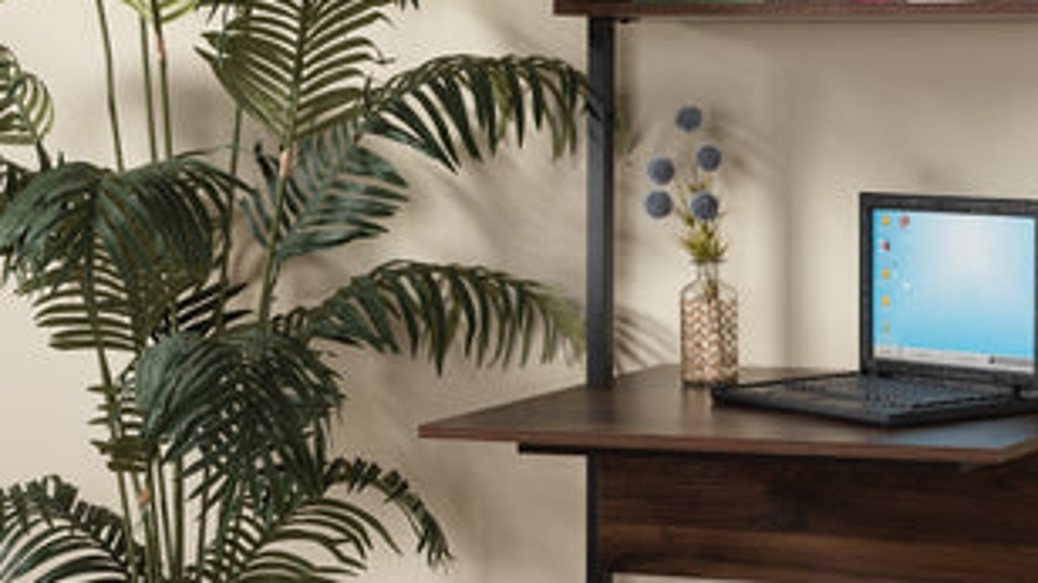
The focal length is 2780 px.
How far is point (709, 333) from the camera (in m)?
3.701
